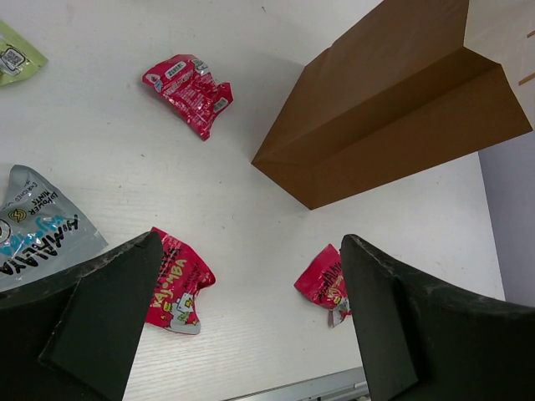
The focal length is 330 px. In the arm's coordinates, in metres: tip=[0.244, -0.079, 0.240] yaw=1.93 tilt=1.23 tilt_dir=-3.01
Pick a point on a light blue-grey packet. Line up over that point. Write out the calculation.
Light blue-grey packet: at (47, 236)
Going straight down, the gripper lands at: (138, 271)
Offset right in the picture ≈ -0.083 m
Offset up in the picture ≈ 0.028 m
Picture right, in the arm's axes = (cos(yaw), sin(yaw)) = (cos(1.93), sin(1.93)) = (-0.352, 0.936)
Picture up, in the arm's axes = (-sin(yaw), cos(yaw)) = (-0.936, -0.352)
Move = offset right × picture right + offset up × picture up = -0.083 × (-0.352, 0.936) + 0.028 × (-0.936, -0.352) = (0.003, -0.088) m
Goal = tip + move = (0.244, -0.079) + (0.003, -0.088) = (0.247, -0.167) m
Length of the move = √(0.003² + (-0.088)²) = 0.088 m
Lined up before moving (within 0.02 m)? 0.088 ≥ 0.02, so no
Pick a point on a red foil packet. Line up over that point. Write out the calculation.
Red foil packet: at (322, 284)
Going straight down, the gripper lands at: (138, 271)
Offset right in the picture ≈ 0.229 m
Offset up in the picture ≈ -0.007 m
Picture right, in the arm's axes = (cos(yaw), sin(yaw)) = (cos(1.93), sin(1.93)) = (-0.352, 0.936)
Picture up, in the arm's axes = (-sin(yaw), cos(yaw)) = (-0.936, -0.352)
Move = offset right × picture right + offset up × picture up = 0.229 × (-0.352, 0.936) + (-0.007) × (-0.936, -0.352) = (-0.074, 0.217) m
Goal = tip + move = (0.244, -0.079) + (-0.074, 0.217) = (0.170, 0.138) m
Length of the move = √((-0.074)² + 0.217²) = 0.229 m
Lined up before moving (within 0.02 m)? 0.229 ≥ 0.02, so no
